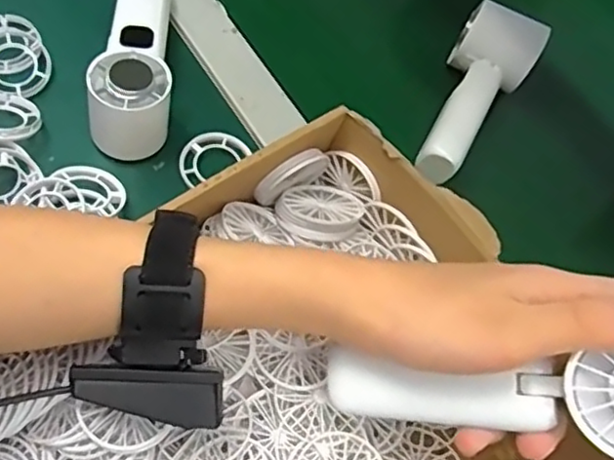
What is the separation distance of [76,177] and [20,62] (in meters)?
0.111

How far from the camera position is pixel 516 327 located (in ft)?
0.838

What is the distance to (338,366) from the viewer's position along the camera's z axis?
1.023 ft

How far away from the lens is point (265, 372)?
35.1 centimetres

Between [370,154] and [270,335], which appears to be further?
[370,154]

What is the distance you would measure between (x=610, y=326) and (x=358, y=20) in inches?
23.48

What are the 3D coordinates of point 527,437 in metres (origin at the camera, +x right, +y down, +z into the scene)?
(0.091, 0.088, 0.288)

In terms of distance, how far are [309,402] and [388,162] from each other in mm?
145

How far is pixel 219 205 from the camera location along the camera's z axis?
374 millimetres

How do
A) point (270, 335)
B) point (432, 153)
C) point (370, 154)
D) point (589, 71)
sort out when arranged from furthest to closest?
point (589, 71) → point (432, 153) → point (370, 154) → point (270, 335)

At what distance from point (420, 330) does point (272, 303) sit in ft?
0.197

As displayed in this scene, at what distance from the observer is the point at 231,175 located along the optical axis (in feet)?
1.151

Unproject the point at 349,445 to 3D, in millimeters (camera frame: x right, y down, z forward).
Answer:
(21, 115, 346)

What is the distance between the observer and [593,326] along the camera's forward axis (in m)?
0.251

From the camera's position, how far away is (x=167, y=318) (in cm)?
26.5

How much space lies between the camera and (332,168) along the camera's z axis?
0.421 meters

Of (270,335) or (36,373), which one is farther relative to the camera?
(270,335)

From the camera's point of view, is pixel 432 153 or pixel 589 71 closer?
pixel 432 153

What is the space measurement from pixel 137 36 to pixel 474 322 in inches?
12.02

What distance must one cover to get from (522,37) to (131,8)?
28.9 centimetres

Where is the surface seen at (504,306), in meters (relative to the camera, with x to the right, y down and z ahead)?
(0.074, 0.030, 0.261)

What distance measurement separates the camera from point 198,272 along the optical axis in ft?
0.873

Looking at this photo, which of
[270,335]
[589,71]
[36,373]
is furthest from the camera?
[589,71]
